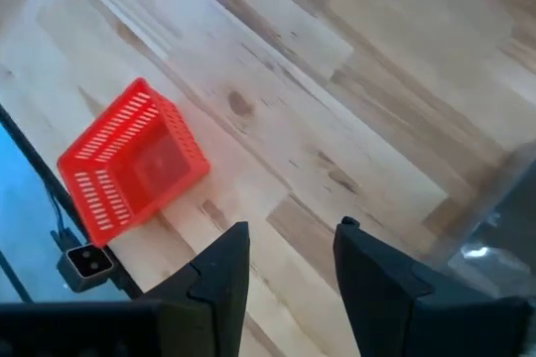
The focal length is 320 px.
State the lateral offset of the red basket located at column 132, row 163 with respect to the gripper tips.
0.168 meters to the left
How far forward, along the gripper's axis, is the red basket from the tips of the jaws?
~0.271 meters
